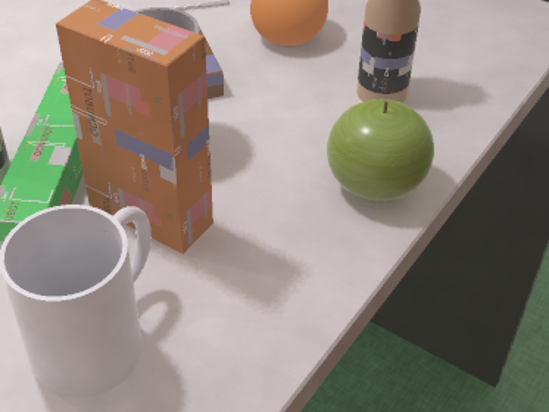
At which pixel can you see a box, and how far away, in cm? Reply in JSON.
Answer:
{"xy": [140, 116], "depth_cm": 52.3}

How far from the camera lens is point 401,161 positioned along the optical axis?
59.4 cm

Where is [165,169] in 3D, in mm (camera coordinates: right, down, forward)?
(-74, -24, 544)

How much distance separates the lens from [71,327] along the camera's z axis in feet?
1.504

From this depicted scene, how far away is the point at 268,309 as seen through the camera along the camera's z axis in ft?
1.849

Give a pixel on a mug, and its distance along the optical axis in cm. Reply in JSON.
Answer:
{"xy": [84, 324], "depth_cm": 46.0}

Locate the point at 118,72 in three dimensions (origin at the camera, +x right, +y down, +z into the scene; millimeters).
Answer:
(-100, -86, 508)

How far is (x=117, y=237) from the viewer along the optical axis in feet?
1.613

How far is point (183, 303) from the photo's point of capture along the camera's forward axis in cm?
56.4

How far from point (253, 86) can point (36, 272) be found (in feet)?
1.026

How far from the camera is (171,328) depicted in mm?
549

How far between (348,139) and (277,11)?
20.3cm

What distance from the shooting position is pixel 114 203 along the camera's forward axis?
1.994 feet

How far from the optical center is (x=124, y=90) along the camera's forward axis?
1.691ft
